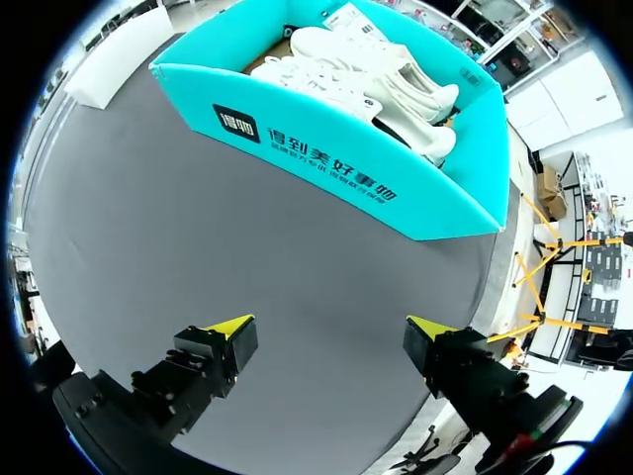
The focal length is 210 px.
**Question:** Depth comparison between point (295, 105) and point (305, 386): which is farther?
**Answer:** point (305, 386)

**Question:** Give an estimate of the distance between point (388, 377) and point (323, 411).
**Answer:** about 0.121 m

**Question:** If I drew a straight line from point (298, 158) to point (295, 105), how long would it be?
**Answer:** about 0.087 m

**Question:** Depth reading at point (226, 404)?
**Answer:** about 0.231 m

